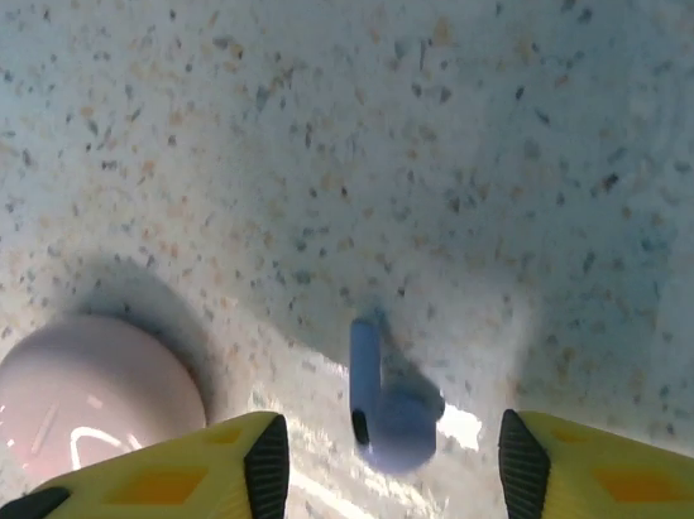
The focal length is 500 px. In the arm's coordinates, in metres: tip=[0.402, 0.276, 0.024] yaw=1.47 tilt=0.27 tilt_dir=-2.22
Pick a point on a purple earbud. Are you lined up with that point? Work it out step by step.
Purple earbud: pixel (384, 399)
Spot straight below the gripper: (396, 426)
Gap right in the picture ≈ -0.004 m
Gap up in the picture ≈ 0.002 m
Picture right, in the arm's axes = (cos(yaw), sin(yaw)) = (cos(1.47), sin(1.47)) = (0.101, 0.995)
Picture up, in the arm's axes = (-sin(yaw), cos(yaw)) = (-0.995, 0.101)
Move = gap right × picture right + gap up × picture up = -0.004 × (0.101, 0.995) + 0.002 × (-0.995, 0.101) = (-0.002, -0.004) m
New position = tip + move = (0.402, 0.276) + (-0.002, -0.004) = (0.400, 0.272) m
Length of the move = √((-0.002)² + (-0.004)²) = 0.004 m
Lined up (within 0.02 m)? 0.004 < 0.02, so yes
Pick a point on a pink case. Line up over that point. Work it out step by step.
Pink case: pixel (91, 393)
Spot straight below the gripper: (396, 426)
Gap right in the picture ≈ -0.063 m
Gap up in the picture ≈ 0.004 m
Picture right, in the arm's axes = (cos(yaw), sin(yaw)) = (cos(1.47), sin(1.47)) = (0.101, 0.995)
Picture up, in the arm's axes = (-sin(yaw), cos(yaw)) = (-0.995, 0.101)
Move = gap right × picture right + gap up × picture up = -0.063 × (0.101, 0.995) + 0.004 × (-0.995, 0.101) = (-0.010, -0.062) m
New position = tip + move = (0.402, 0.276) + (-0.010, -0.062) = (0.392, 0.214) m
Length of the move = √((-0.010)² + (-0.062)²) = 0.063 m
Already lined up (within 0.02 m)? 0.063 ≥ 0.02, so no
